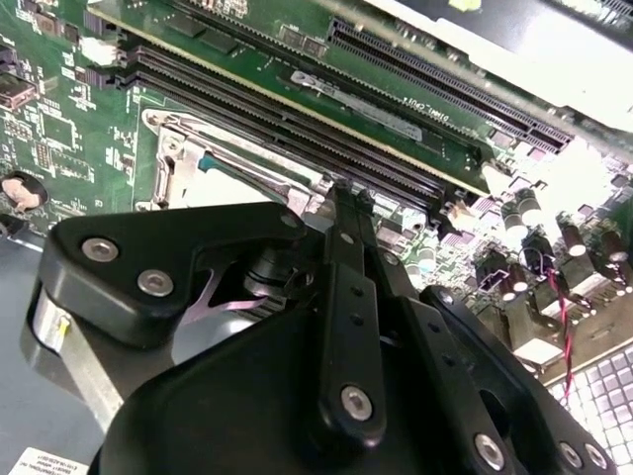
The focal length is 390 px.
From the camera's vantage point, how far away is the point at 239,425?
0.058 meters

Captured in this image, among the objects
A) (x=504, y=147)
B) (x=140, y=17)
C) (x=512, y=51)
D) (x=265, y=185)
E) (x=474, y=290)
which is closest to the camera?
(x=512, y=51)

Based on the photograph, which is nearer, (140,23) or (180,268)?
(180,268)

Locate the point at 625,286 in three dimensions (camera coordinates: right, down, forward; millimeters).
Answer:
(128, 21, 159)

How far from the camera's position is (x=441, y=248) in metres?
0.185

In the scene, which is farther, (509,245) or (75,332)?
(509,245)

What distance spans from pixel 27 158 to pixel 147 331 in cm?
18.6

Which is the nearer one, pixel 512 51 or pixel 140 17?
pixel 512 51

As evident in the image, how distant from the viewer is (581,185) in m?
0.151

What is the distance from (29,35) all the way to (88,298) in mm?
147

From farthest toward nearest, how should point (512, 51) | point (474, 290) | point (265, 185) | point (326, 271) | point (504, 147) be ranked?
point (474, 290) > point (265, 185) > point (504, 147) > point (326, 271) > point (512, 51)

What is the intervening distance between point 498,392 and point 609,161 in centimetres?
10.3

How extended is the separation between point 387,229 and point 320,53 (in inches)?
3.06

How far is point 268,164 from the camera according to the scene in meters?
0.172

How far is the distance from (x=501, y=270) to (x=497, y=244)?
0.013m

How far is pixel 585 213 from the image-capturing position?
157mm

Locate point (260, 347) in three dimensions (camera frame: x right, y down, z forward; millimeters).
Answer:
(-10, 21, 73)

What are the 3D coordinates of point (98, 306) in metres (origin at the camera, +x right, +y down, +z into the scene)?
(-0.038, 0.012, 0.068)

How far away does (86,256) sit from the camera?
70 millimetres

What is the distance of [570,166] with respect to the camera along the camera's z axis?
147mm

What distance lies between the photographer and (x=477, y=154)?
0.464 ft

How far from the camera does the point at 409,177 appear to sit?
15.7 centimetres

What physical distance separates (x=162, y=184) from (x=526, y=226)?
6.33 inches
